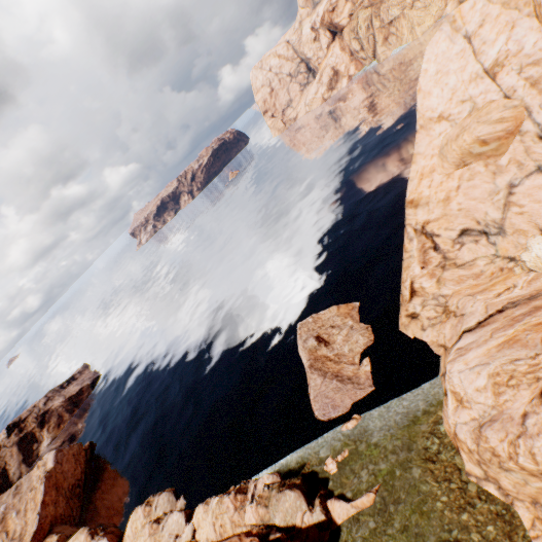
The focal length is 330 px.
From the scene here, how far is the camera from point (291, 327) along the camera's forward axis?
44.9 metres

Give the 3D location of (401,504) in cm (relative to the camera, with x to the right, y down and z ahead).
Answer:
(798, 1442, 2027)

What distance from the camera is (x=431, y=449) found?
2209 cm

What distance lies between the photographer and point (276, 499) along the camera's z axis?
24.5 metres

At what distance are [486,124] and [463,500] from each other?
2326 centimetres

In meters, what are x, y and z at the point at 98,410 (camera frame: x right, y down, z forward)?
(-38.07, 30.80, 69.13)

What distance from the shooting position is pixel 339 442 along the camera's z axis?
2795cm

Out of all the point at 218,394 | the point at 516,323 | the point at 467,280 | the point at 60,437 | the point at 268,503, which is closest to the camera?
the point at 516,323

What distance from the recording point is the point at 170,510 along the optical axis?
3512 cm

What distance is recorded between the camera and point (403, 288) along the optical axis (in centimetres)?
3226

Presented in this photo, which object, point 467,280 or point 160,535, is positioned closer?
point 467,280

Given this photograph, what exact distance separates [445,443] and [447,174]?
67.8ft

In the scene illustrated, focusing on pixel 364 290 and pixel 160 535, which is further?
pixel 364 290

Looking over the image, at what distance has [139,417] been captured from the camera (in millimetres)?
55246

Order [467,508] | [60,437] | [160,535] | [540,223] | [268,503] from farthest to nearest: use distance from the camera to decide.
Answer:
1. [60,437]
2. [160,535]
3. [268,503]
4. [540,223]
5. [467,508]

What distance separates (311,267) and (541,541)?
39932mm

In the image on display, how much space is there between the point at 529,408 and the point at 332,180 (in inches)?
2432

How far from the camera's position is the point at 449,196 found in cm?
2899

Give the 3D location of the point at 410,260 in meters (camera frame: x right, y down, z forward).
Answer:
(13.02, -0.89, 31.79)

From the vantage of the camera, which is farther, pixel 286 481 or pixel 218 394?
pixel 218 394

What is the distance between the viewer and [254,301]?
5698cm

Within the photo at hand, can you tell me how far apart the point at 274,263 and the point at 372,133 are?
3882 centimetres

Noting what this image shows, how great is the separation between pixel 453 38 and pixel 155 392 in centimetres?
6080
